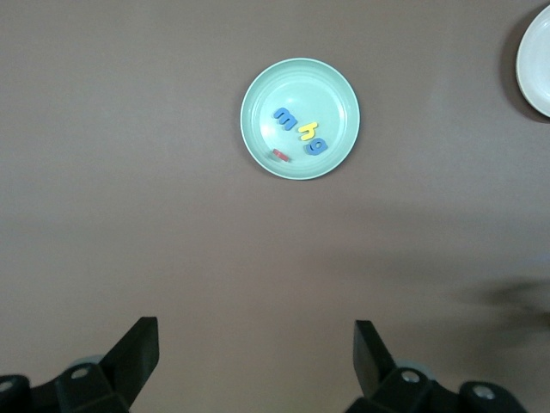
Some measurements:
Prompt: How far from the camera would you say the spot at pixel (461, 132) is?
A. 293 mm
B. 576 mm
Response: B

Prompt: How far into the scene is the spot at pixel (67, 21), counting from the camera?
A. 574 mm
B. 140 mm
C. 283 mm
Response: A

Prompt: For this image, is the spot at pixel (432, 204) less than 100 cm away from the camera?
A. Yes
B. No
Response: A

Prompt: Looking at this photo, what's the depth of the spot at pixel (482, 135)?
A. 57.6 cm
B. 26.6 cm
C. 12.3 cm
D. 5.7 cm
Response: A

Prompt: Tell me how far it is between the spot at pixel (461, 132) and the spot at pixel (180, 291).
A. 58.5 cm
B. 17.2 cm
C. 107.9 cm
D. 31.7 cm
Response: A

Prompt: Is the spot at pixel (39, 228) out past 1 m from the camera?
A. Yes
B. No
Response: B

